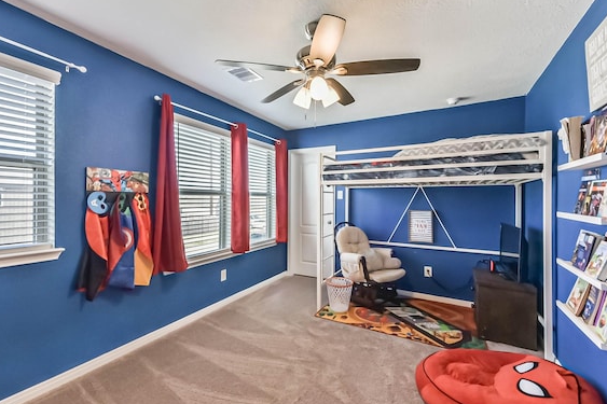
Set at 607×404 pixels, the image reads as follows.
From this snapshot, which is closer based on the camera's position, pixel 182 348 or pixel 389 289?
pixel 182 348

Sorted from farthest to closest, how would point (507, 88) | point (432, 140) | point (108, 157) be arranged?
point (432, 140) > point (507, 88) > point (108, 157)

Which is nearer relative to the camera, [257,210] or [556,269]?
[556,269]

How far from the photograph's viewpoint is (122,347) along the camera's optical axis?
7.29 ft

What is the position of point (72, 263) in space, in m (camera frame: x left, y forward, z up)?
(1.66, 1.93, -0.44)

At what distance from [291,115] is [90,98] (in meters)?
2.34

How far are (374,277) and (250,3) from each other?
9.14 feet

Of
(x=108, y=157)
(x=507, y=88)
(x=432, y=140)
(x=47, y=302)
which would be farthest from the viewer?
(x=432, y=140)

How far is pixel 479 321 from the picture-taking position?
2.48 meters

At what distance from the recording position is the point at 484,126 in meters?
3.30

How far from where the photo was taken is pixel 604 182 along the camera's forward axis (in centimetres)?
139

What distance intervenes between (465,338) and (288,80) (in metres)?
2.95

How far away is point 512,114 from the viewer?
315 cm

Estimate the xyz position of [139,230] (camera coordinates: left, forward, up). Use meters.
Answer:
(1.37, 2.23, -0.23)

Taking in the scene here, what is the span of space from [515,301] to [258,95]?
3.21 meters

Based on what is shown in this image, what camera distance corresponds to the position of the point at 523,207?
121 inches

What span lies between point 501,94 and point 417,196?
145 centimetres

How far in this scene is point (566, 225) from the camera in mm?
1941

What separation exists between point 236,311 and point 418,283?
7.69 feet

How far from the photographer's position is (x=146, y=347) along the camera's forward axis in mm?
2335

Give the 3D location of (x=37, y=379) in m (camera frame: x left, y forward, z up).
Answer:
(1.74, 1.75, -1.16)

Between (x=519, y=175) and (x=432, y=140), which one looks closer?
(x=519, y=175)

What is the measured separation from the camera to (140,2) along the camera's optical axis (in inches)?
64.6
